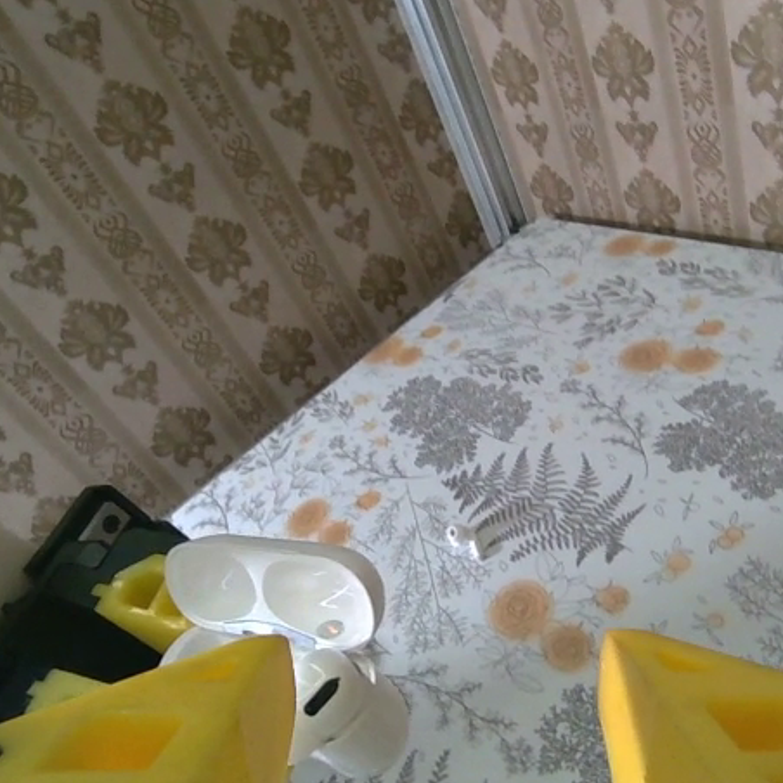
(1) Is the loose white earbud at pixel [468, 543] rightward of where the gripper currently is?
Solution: Yes
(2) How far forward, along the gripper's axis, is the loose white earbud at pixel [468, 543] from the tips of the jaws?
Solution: About 32 centimeters, forward only.
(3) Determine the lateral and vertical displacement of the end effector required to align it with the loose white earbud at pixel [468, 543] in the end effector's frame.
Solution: The gripper should go 2 centimeters to the right and 21 centimeters down.
